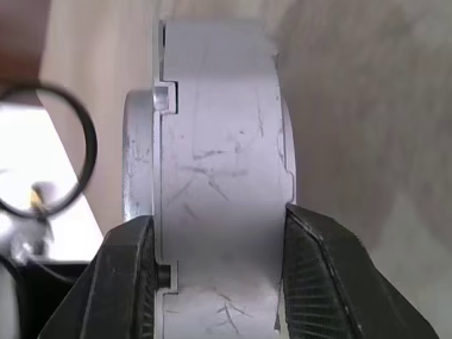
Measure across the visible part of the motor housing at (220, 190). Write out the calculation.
True size ≈ 3.6 cm
Edges: (124, 190), (295, 190)
Apparent size = 295 − 124 = 171 px
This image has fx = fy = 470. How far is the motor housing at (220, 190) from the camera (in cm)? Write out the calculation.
Distance = focal length × true size ÷ apparent size = 470 × 3.6 ÷ 171 = 9.9 cm
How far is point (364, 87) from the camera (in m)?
0.12
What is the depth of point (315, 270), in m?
0.07
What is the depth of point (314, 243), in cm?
7.7
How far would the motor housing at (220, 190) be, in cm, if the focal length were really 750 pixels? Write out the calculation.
Distance = focal length × true size ÷ apparent size = 750 × 3.6 ÷ 171 = 15.8 cm
